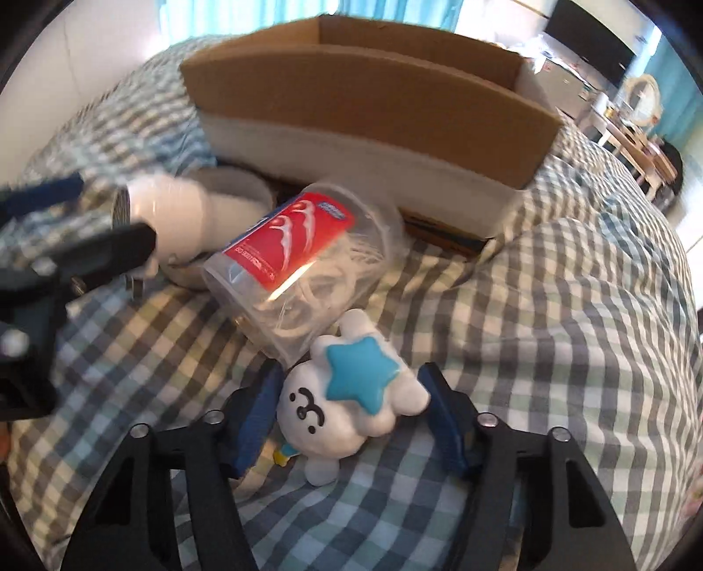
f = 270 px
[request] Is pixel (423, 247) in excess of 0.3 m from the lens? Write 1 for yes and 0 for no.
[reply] 0
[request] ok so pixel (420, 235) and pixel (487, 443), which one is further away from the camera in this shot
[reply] pixel (420, 235)
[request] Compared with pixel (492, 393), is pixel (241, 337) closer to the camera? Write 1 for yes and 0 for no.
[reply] 0
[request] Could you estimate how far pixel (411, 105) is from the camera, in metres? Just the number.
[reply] 0.090
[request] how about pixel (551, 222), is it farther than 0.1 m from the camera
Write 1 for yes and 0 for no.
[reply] 1
